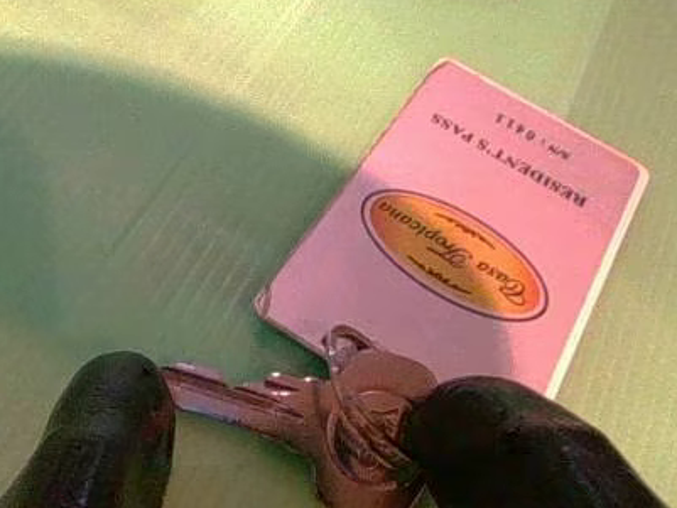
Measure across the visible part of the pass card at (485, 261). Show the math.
Actual size ≈ 5.2 cm
Opposite edges: (347, 184), (587, 317)
Apparent size = √((587 - 347)² + (317 - 184)²) = 274 px
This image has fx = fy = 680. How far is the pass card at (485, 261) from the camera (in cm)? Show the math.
Distance = focal length · actual size / apparent size = 680 · 5.2 / 274 = 12.9 cm
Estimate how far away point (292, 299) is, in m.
0.116
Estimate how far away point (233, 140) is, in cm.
13.3
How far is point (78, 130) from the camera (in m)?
0.128
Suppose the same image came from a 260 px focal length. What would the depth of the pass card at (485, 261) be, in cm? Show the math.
Distance = focal length · actual size / apparent size = 260 · 5.2 / 274 = 4.9 cm
